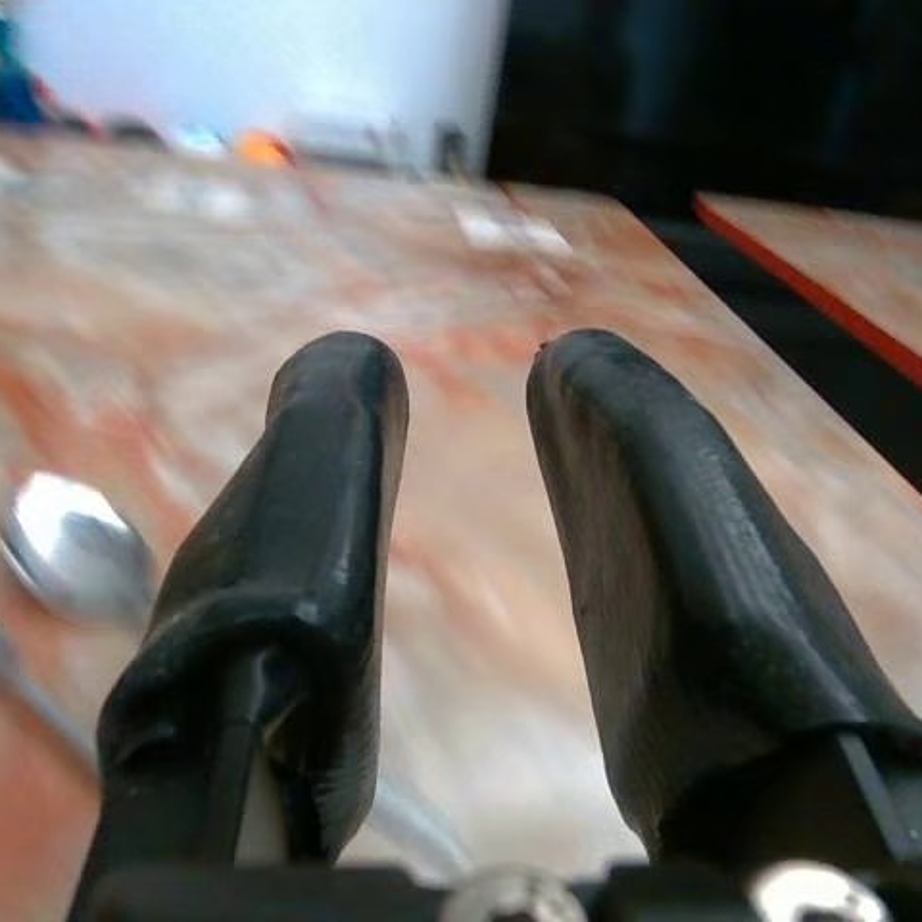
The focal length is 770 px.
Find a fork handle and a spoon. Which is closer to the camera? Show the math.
Fork handle: at (33, 696), depth ≈ 22.3 cm
Spoon: at (72, 548), depth ≈ 24.9 cm
Depths: 22.3 < 24.9
Closer: fork handle
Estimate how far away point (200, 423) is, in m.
0.366
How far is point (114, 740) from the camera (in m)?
0.067
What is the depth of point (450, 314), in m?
0.538
